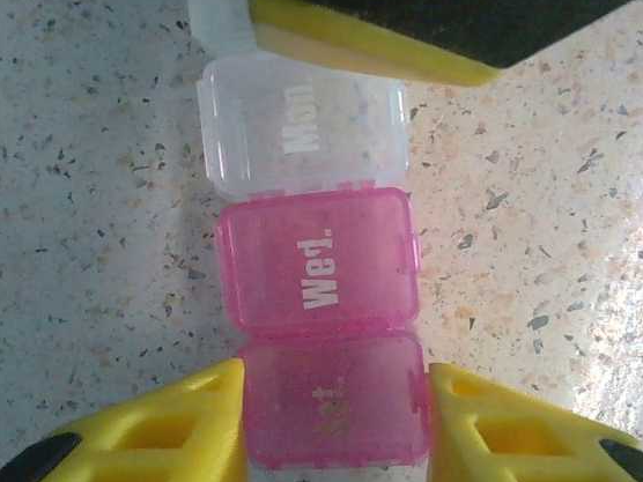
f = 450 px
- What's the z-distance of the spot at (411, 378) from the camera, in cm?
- 8.9 cm
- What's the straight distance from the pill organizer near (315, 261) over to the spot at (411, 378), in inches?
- 1.2 in
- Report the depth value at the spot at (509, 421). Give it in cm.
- 6.9 cm
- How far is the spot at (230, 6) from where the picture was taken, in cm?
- 9.2 cm
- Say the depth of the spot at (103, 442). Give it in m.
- 0.065 m
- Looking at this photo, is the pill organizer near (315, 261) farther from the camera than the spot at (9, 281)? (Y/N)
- N
